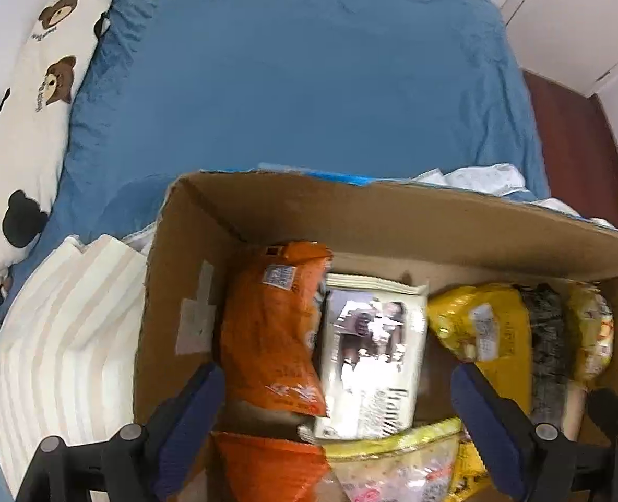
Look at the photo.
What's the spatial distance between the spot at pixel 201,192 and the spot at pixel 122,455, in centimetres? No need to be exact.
11 centimetres
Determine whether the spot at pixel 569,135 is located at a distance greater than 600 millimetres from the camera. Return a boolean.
true
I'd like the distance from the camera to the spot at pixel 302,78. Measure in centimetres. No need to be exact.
60 centimetres
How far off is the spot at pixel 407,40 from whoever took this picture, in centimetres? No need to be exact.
62 centimetres
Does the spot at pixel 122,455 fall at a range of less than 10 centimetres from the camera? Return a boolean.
true
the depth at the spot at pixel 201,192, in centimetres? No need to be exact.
13 centimetres
